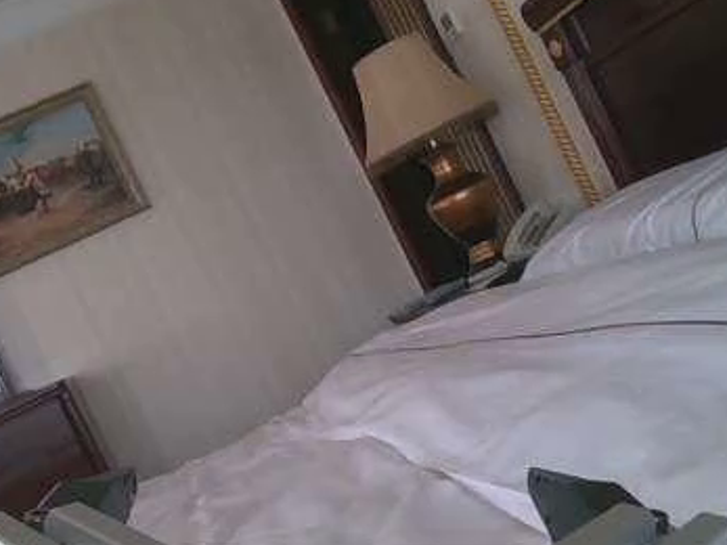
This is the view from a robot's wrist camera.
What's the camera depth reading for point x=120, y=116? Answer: About 3.50 meters
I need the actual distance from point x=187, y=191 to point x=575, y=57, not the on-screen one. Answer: About 2.00 meters
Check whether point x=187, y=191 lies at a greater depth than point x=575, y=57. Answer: Yes
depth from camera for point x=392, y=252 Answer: About 3.77 meters
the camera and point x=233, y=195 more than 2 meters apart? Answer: Yes
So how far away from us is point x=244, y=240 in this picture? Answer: About 3.59 meters
